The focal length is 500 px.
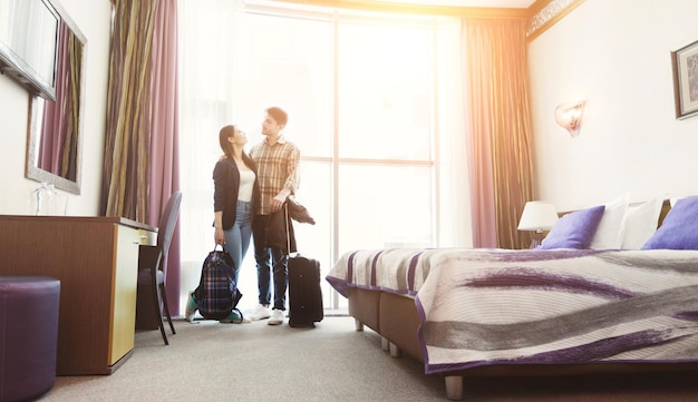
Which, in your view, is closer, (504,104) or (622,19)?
(622,19)

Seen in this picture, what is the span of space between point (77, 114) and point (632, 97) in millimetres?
3728

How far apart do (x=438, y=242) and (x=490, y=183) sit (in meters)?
0.74

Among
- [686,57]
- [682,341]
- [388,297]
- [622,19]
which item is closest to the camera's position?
[682,341]

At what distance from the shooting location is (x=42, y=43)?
249 cm

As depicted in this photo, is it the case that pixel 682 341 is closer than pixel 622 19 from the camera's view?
Yes

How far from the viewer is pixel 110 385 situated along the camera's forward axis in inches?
72.8

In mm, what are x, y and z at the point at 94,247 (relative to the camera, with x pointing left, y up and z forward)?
(1033, -190, 2029)

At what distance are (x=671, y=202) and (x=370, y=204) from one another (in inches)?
102

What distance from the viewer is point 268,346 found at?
8.61 ft

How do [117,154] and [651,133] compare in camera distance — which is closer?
[651,133]

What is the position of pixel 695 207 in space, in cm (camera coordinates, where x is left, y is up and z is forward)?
(-174, -3, 251)

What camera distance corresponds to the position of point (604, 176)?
3824 millimetres

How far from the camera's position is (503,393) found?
1722 mm

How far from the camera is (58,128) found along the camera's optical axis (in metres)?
2.77

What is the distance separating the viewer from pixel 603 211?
3.16 metres

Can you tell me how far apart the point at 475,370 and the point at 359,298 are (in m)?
1.41

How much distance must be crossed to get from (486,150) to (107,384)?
12.6 feet

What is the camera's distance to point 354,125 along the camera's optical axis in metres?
4.93

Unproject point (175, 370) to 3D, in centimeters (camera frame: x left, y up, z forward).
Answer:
(73, -71, 211)

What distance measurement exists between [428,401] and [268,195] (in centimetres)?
238

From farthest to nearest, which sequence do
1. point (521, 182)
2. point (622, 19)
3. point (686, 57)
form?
point (521, 182) > point (622, 19) > point (686, 57)

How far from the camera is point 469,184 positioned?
4.76m
